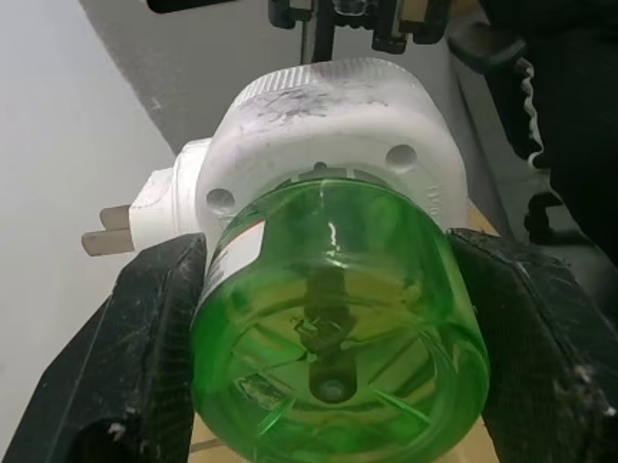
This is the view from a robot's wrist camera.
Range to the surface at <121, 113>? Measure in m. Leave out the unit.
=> 0.661
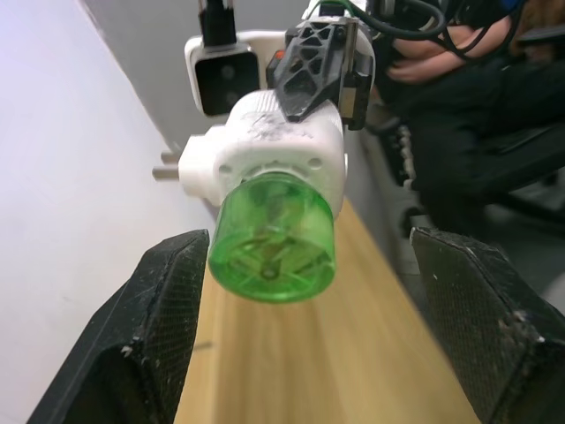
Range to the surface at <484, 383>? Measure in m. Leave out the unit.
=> 0.070
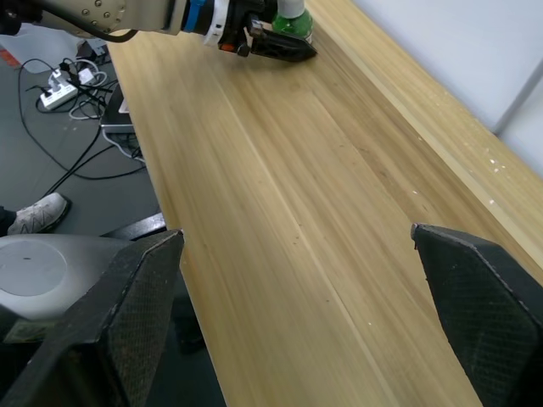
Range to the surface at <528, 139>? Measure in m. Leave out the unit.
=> 0.282
